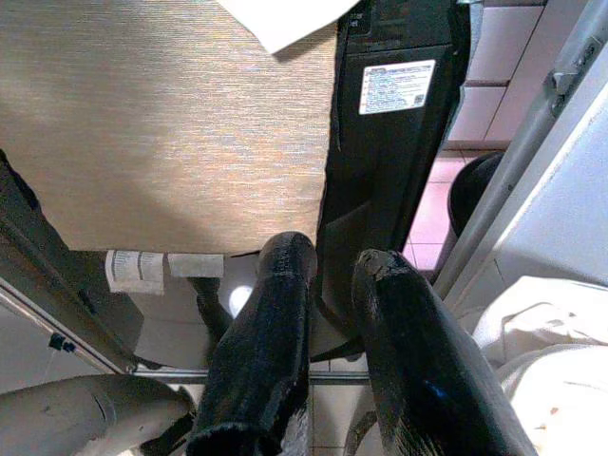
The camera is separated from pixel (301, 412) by 6.1 cm.
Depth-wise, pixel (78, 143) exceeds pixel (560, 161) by 4.6 cm.
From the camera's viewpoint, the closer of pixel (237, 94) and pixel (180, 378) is pixel (237, 94).
